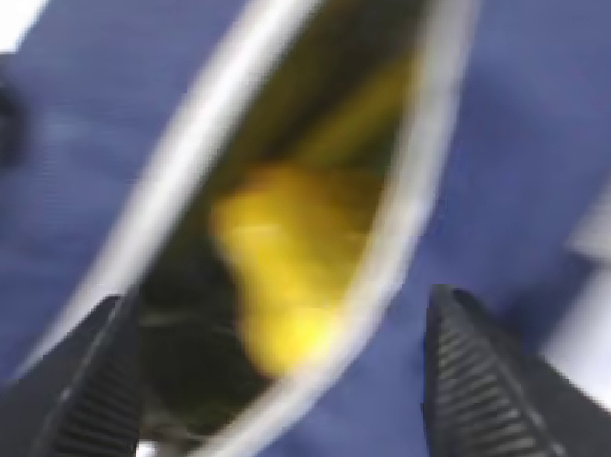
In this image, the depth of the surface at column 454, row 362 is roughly 10.3cm.
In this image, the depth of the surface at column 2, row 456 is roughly 7.4cm.
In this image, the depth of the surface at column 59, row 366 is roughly 9.2cm.
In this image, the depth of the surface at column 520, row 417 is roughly 8.3cm.
